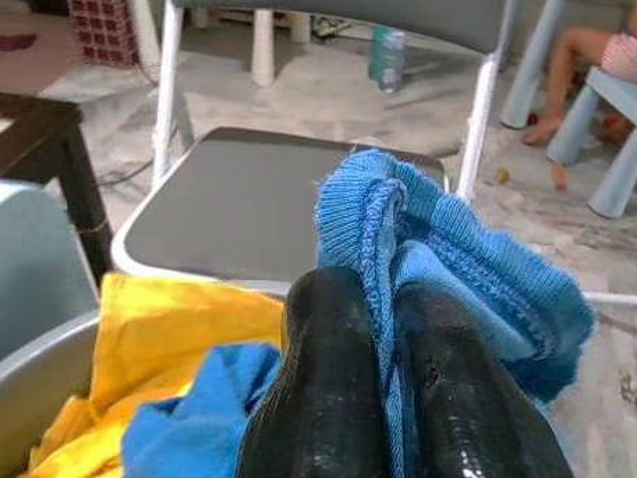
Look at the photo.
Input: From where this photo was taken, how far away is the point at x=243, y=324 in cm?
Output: 36.3 centimetres
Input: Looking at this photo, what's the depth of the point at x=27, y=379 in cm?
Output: 32.5 centimetres
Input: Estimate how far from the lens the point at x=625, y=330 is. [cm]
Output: 115.0 centimetres
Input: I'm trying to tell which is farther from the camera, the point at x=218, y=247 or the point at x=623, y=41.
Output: the point at x=623, y=41
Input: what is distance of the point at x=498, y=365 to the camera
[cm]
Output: 6.9 centimetres
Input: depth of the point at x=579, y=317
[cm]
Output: 11.1 centimetres
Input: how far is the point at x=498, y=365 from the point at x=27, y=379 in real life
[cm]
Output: 32.5 centimetres
